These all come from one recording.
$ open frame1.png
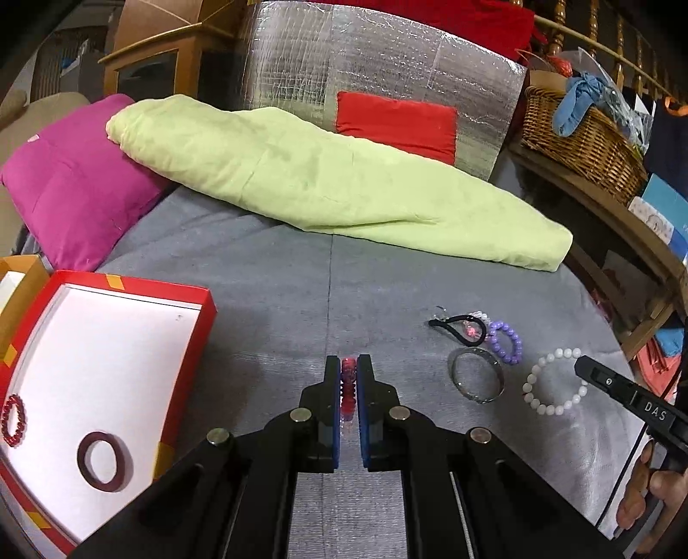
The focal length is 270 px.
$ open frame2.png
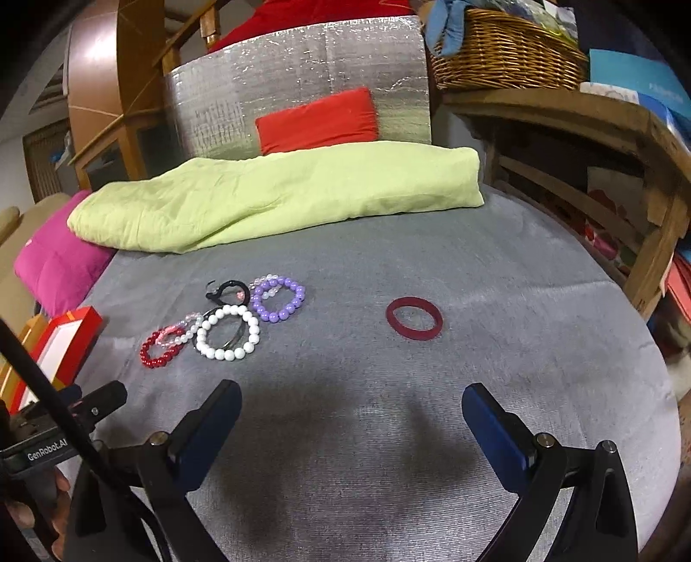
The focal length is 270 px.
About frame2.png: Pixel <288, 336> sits 23.0 cm from the camera.
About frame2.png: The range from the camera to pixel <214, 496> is 12.2 cm.
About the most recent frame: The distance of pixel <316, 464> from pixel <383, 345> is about 10.7 cm.
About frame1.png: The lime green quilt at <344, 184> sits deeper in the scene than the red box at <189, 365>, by 19.4 cm.
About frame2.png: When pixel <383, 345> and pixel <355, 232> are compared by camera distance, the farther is pixel <355, 232>.
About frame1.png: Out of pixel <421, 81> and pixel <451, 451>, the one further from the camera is pixel <421, 81>.
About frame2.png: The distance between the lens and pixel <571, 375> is 15.6 cm.
